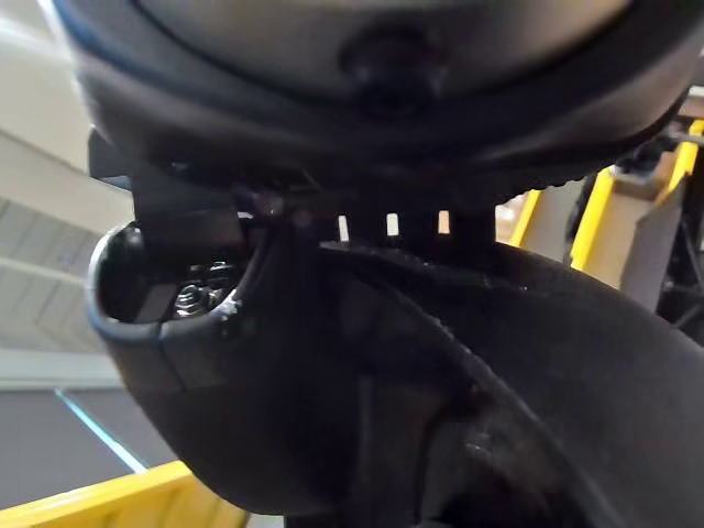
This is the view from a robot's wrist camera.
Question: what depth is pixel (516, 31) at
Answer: 4.6 centimetres.

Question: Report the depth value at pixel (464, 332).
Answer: Pixel (464, 332) sits about 6.7 centimetres away.

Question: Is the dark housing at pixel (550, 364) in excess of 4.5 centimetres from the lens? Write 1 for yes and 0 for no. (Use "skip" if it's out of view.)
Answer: 1

